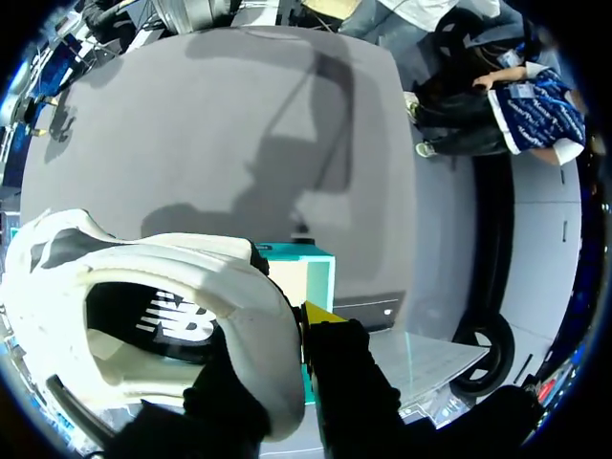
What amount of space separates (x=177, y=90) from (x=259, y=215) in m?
0.382

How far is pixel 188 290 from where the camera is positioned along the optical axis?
0.073m

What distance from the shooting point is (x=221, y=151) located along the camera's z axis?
368mm

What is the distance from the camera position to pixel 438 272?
1.371 metres

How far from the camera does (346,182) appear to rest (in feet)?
1.355

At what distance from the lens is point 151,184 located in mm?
344

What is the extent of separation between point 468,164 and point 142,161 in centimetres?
232.3

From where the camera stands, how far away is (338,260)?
0.418 metres

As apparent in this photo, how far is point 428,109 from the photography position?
104.1cm

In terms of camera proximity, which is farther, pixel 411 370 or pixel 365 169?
pixel 365 169

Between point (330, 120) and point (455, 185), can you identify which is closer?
point (330, 120)

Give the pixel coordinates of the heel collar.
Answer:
[263, 296]

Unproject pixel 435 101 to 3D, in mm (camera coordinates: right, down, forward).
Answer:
(966, -900, 976)

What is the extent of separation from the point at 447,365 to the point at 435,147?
1.512 metres

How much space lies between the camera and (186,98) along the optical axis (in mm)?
344

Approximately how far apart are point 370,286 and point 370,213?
0.167m

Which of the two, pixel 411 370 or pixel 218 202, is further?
pixel 218 202

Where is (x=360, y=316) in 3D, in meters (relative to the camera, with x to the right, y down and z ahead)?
(0.148, 0.211, 0.437)
